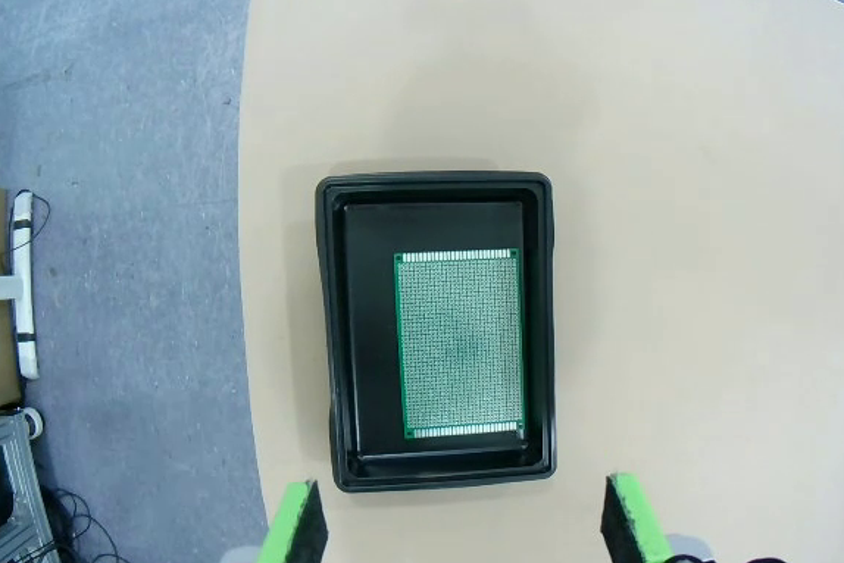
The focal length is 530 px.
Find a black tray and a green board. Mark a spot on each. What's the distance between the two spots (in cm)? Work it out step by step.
Black tray: at (372, 218), depth ~ 32.4 cm
Green board: at (458, 299), depth ~ 33.6 cm
Offset across the image ~ 7.3 cm
Depth offset = 33.6 - 32.4 = 1.2 cm
Total distance = sqrt(offset across the image**2 + depth offset**2) = sqrt(7.3**2 + 1.2**2) = 7.4 cm
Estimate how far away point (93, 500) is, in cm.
113.6
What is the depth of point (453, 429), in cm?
34.3
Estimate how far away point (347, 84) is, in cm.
31.7
